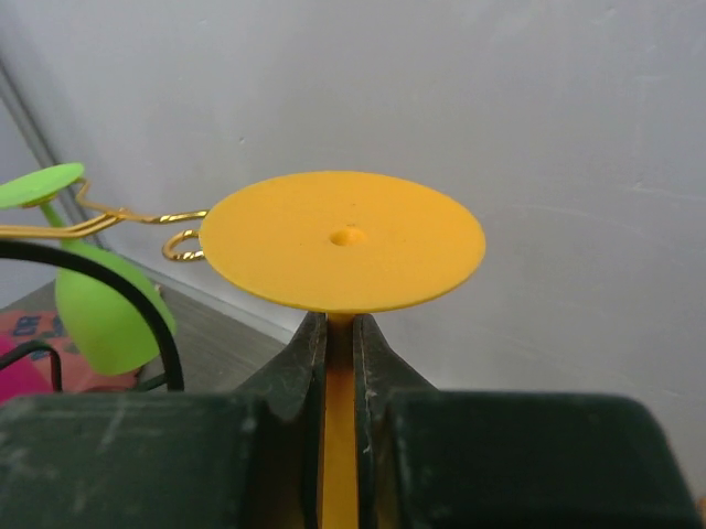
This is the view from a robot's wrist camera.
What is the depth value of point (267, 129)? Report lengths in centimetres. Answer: 37.6 cm
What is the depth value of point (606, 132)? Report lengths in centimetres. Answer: 22.2 cm
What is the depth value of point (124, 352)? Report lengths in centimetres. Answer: 37.2 cm
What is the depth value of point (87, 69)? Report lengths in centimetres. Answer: 50.6 cm
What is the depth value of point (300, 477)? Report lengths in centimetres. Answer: 6.1 cm
